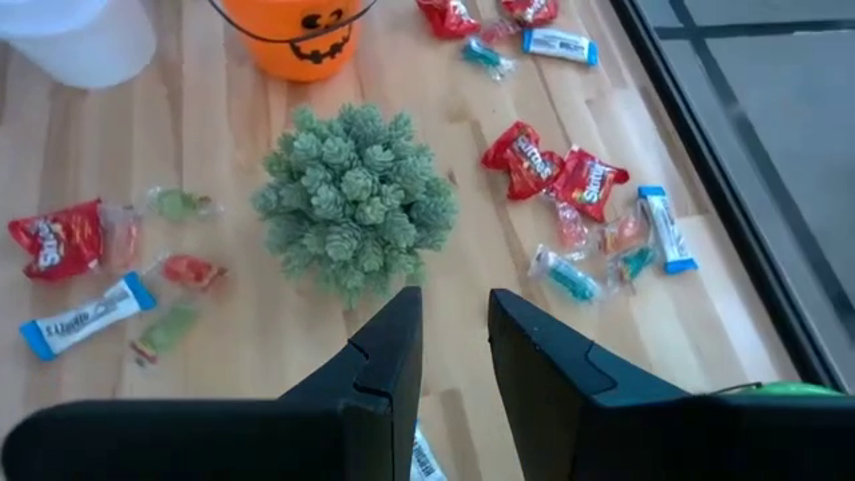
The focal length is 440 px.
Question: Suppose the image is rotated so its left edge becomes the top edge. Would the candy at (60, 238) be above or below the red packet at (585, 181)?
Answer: above

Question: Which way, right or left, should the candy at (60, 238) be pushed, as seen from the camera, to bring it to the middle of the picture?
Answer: right

